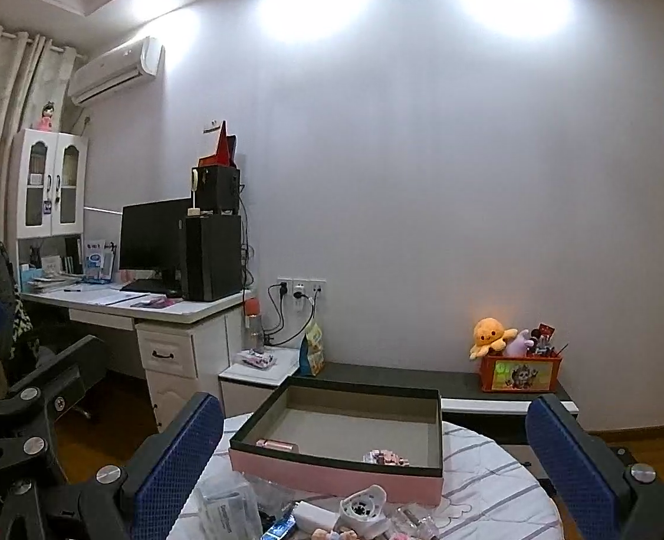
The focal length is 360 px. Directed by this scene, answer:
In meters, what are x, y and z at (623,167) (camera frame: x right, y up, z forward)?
(1.289, 0.496, 1.207)

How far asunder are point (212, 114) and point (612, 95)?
6.547 feet

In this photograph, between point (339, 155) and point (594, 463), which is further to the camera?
point (339, 155)

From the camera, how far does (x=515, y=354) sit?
124.1 cm

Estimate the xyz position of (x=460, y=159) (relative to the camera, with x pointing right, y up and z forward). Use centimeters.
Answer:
(53.3, 47.7, 142.2)

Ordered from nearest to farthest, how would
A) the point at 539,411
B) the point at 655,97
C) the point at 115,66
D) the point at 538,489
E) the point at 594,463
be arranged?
the point at 594,463
the point at 539,411
the point at 538,489
the point at 655,97
the point at 115,66

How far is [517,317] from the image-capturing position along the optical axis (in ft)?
4.625

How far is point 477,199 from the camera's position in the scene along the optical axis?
1.417m

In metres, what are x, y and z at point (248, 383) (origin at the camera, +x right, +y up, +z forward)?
(-0.334, -0.439, 1.354)

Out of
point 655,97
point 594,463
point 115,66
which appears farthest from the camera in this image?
point 115,66

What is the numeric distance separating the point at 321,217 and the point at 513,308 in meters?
0.928

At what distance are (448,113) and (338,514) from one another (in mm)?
1530

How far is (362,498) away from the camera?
339 mm

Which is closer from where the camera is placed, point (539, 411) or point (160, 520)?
point (160, 520)

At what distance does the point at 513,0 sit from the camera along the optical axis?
4.144 ft

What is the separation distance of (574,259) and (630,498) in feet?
5.266

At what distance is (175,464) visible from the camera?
0.077m

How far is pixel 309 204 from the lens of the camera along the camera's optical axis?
1.615 m

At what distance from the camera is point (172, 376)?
1.282m

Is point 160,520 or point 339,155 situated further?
point 339,155

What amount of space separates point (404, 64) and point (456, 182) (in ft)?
1.987

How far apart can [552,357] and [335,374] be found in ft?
2.984

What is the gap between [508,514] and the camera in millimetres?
313
